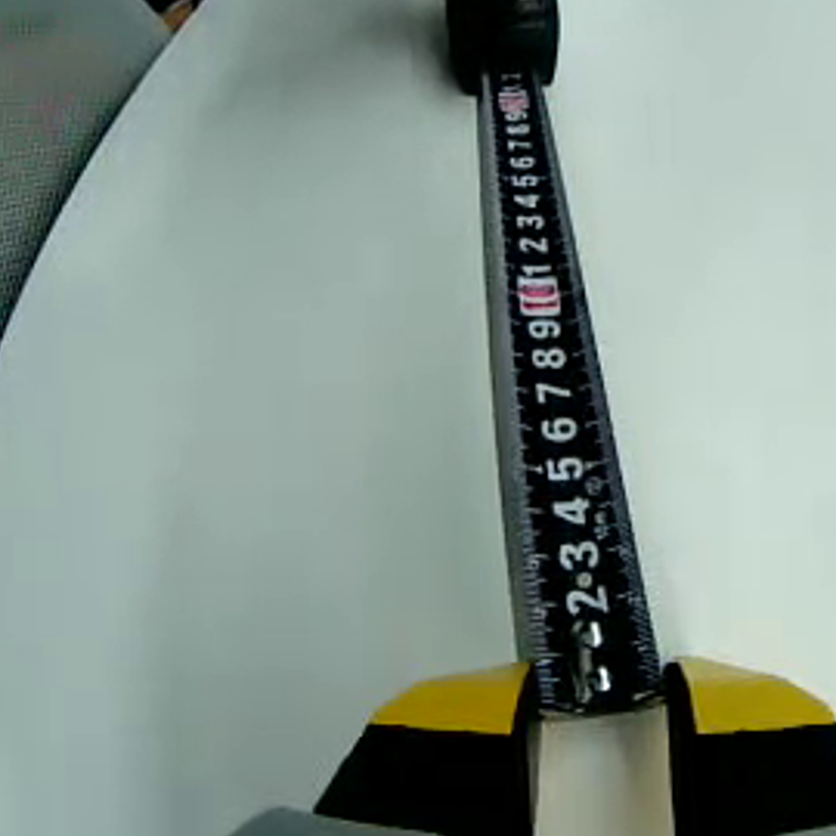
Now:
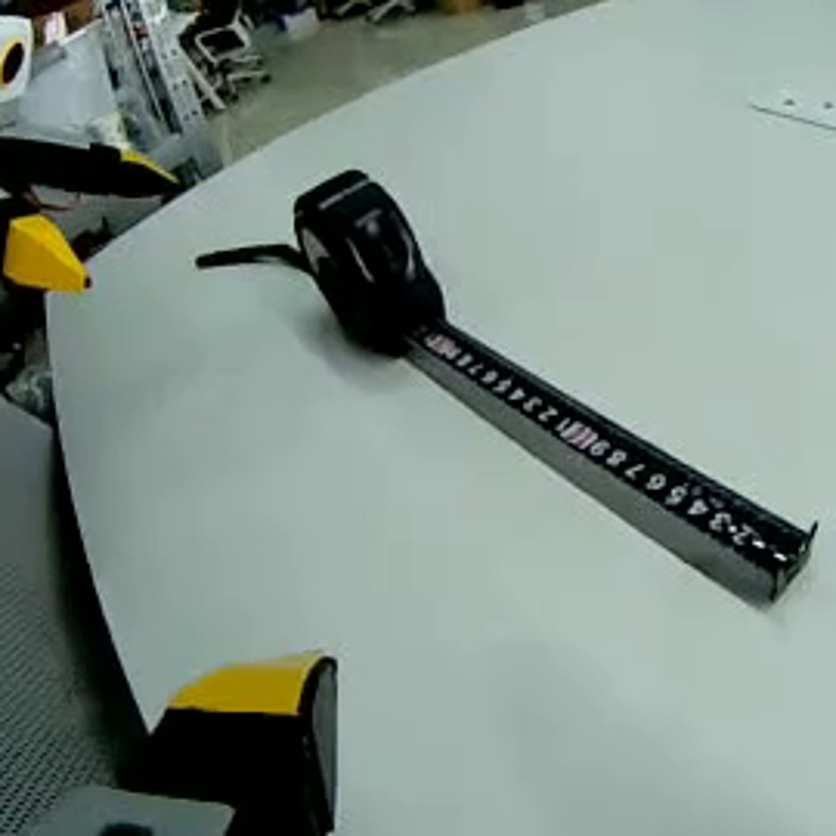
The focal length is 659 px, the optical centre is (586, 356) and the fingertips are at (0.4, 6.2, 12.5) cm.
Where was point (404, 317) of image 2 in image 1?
[495, 52]
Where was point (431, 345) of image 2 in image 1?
[503, 97]
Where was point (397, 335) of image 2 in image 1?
[479, 70]
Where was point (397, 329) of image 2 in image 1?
[482, 63]
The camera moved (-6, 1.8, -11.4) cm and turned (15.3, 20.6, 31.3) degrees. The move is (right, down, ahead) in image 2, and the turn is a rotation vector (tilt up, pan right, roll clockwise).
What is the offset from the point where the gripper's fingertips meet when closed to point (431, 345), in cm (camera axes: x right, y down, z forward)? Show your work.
Match in image 1: (503, 97)
Lens distortion: small
Corrected for the turn = (503, 97) rotated by (-15.3, -20.6, -31.3) degrees = (170, 409)
Shift in x = 170 - 431 = -261 px
Pixels from centre = 170 - 586 = -416 px
Depth = (focal length · move right - pixels from centre · move ahead) / shift = (659 · (-6) - (-416) · (-11.4)) / (-261) = (-3954 - 4742.4) / (-261) = -8696.4 / (-261) = 33.3 cm
Right of the camera = (x - centre x) · depth / focal length = (431 - 586) · 33.3 / 659 = -7.8 cm
Down from the camera = (y - centre y) · depth / focal length = (345 - 356) · 33.3 / 659 = -0.6 cm
From the fingertips = (right, down, depth) - fingertips = (-7.8, -0.6, 33.3) - (0.4, 6.2, 12.5) = (-8.2, -6.8, 20.8) cm
Is that point where the fingertips would close? no
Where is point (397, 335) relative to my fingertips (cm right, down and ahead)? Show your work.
Match in image 1: (479, 70)
Lens distortion: significant, but it mostly cancels in the depth
Corrected for the turn = (479, 70) rotated by (-15.3, -20.6, -31.3) degrees = (129, 397)
Shift in x = 129 - 397 = -268 px
Pixels from centre = 129 - 586 = -457 px
Depth = (focal length · move right - pixels from centre · move ahead) / shift = (659 · (-6) - (-457) · (-11.4)) / (-268) = (-3954 - 5209.8) / (-268) = -9163.8 / (-268) = 34.2 cm
Right of the camera ≈ -10.1 cm
Down from the camera ≈ -1.1 cm
From the fingertips = (right, down, depth) - fingertips = (-10.1, -1.1, 34.2) - (0.4, 6.2, 12.5) = (-10.5, -7.3, 21.7) cm
Is that point where the fingertips would close? no
